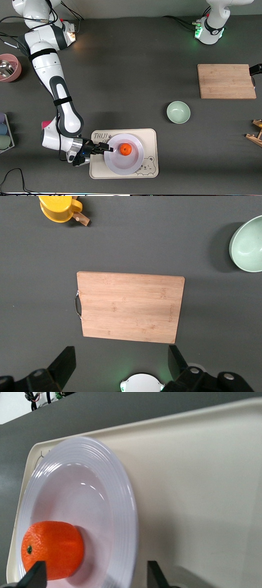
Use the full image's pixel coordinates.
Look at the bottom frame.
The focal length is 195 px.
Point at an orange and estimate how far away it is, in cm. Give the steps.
Location: (53, 551)
Edge pixels: (21, 550), (84, 550)
Span in the image = 84 − 21 = 63 px
Physical span ≈ 7.1 cm
Depth = focal length × physical span ÷ span in the image = 195 × 7.1 ÷ 63 = 22.0 cm
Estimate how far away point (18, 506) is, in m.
0.362
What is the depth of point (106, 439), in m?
0.233
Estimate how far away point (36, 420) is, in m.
0.392
